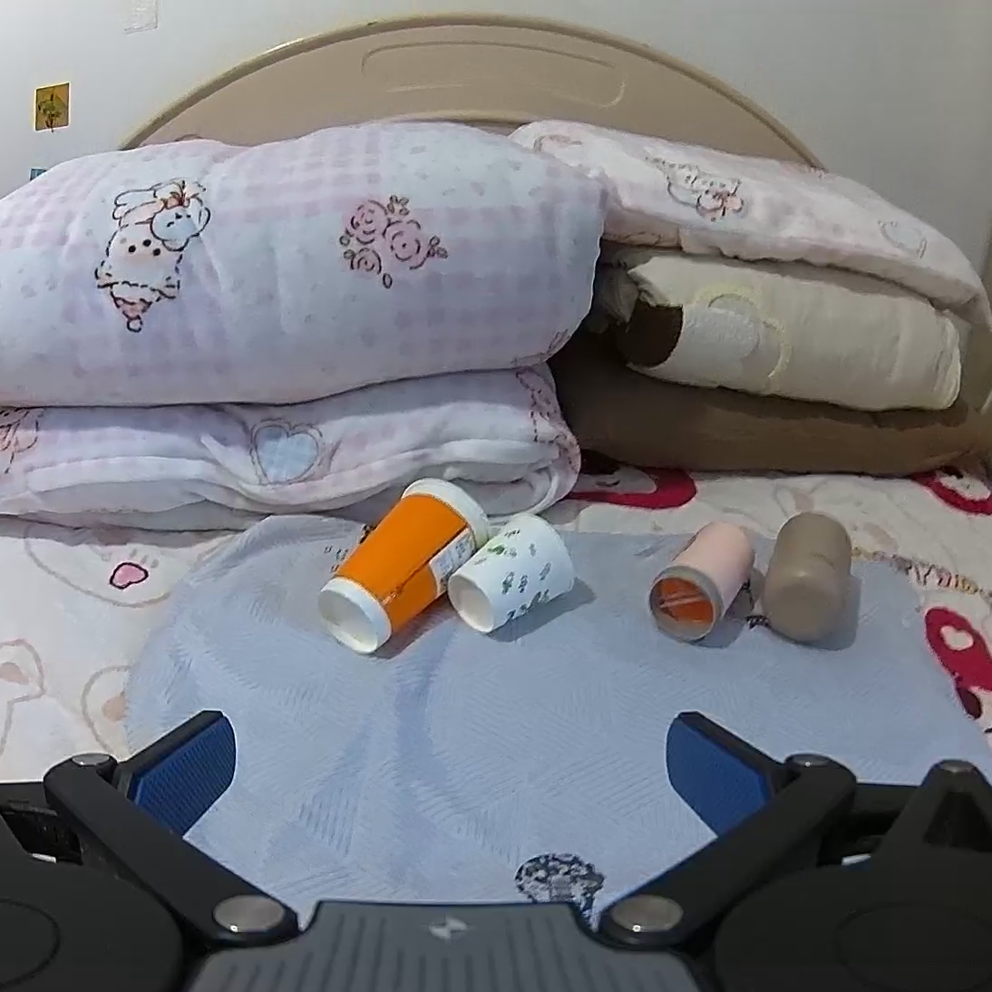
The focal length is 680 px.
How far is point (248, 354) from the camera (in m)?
0.54
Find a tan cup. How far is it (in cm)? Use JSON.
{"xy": [808, 577], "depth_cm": 48.5}
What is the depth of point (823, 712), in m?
0.46
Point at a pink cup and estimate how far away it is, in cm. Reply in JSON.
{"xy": [699, 586], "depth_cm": 48.9}
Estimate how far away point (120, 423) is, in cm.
56.9
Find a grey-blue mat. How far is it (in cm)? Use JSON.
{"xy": [436, 753], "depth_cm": 42.7}
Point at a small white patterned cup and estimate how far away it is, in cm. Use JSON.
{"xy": [513, 586], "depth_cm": 50.2}
